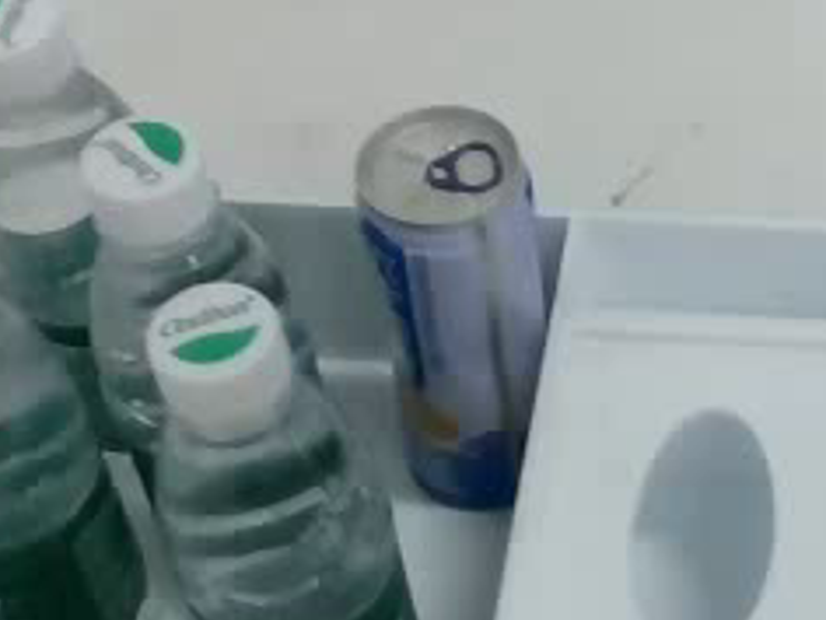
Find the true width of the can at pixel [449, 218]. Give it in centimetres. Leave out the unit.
4.6
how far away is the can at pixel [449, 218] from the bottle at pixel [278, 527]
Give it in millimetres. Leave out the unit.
117
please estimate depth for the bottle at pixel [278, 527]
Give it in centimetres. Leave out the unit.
52.3
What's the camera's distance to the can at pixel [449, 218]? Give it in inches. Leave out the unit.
23.3
